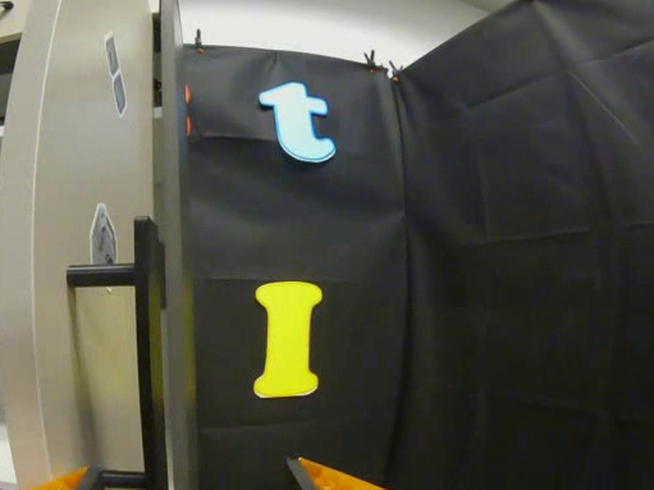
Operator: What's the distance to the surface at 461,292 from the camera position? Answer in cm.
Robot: about 90.0 centimeters
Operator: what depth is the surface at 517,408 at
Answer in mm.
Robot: about 706 millimeters
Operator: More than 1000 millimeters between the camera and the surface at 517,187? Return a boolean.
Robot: false
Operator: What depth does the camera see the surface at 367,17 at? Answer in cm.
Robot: about 146.8 centimeters
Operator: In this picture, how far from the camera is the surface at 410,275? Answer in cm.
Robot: about 102.3 centimeters
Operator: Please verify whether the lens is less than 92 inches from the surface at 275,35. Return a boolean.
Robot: true
